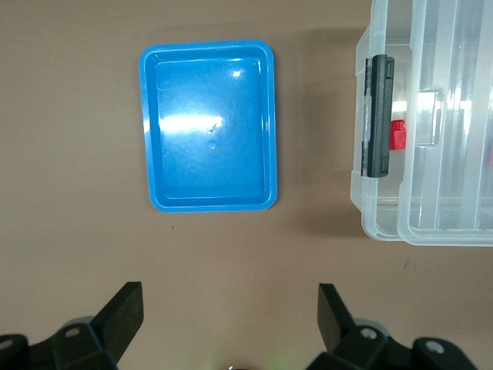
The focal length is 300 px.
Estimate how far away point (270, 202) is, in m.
0.613
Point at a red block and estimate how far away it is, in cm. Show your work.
Position in the image: (397, 133)
Opposite edges: (398, 119), (398, 149)
Apparent span = 149 - 119 = 30 px
Physical span ~ 5.8 cm
Depth = focal length * physical span / apparent span = 300 * 5.8 / 30 = 58.0 cm
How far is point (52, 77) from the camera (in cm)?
61.1
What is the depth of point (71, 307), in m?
0.689
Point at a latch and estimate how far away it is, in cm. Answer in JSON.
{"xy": [378, 116], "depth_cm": 43.8}
